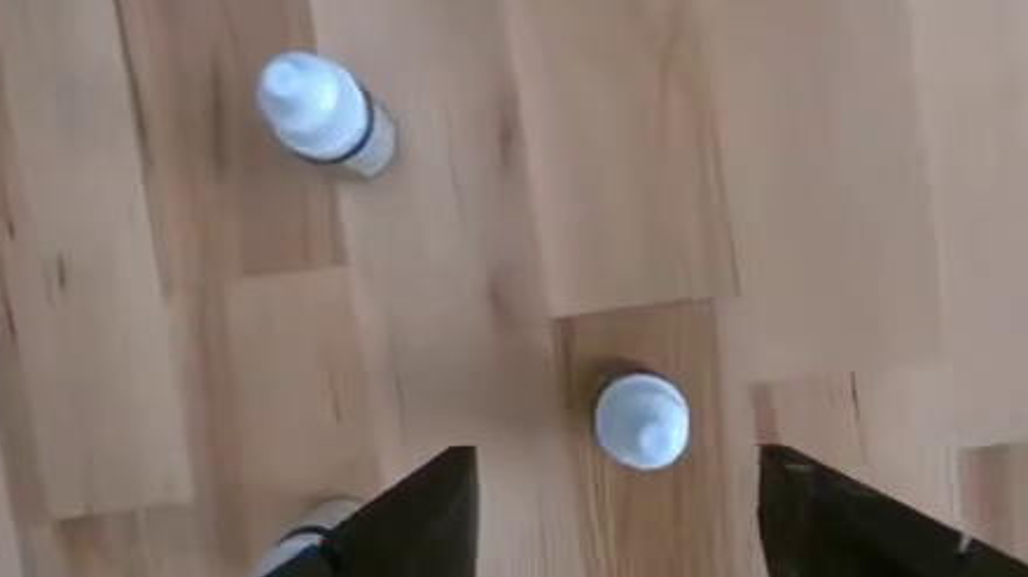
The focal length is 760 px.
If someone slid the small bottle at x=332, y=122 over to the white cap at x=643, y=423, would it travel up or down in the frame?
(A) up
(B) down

B

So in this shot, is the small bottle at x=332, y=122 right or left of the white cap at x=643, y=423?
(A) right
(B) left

B

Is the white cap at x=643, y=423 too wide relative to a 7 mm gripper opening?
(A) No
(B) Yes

B

